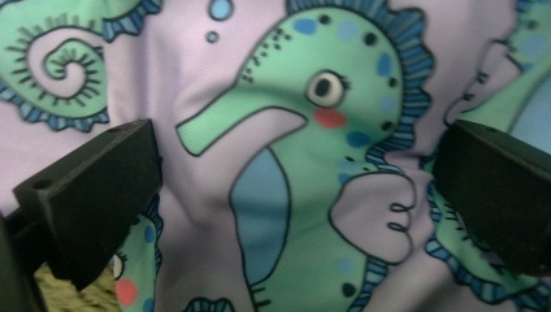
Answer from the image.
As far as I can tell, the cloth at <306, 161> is 86 millimetres from the camera.
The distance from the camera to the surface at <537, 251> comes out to 62 millimetres.
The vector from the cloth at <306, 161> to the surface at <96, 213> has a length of 56 millimetres.
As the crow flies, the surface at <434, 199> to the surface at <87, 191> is 95 millimetres.
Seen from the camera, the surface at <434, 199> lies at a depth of 87 millimetres.
